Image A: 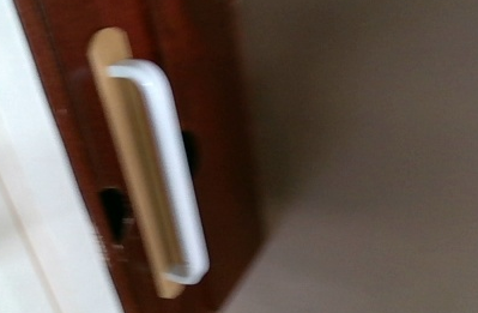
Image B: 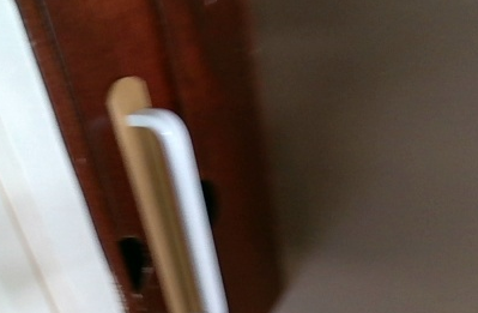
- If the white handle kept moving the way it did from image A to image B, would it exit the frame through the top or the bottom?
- The bottom
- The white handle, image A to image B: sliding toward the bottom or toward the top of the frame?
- Toward the bottom
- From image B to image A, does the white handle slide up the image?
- Yes
